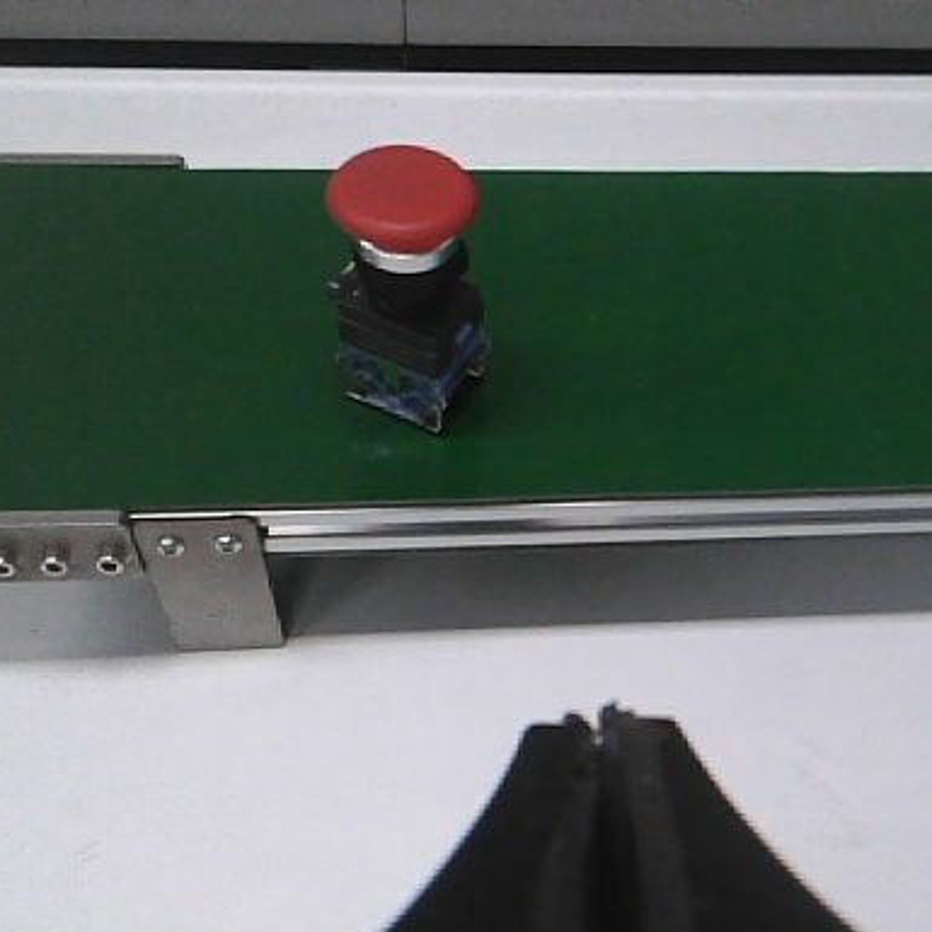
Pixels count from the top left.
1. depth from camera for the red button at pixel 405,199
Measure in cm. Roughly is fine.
32
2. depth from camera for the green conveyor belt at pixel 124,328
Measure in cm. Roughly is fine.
38
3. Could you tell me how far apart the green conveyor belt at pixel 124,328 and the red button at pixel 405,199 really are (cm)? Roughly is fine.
12
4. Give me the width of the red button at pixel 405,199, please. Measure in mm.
40
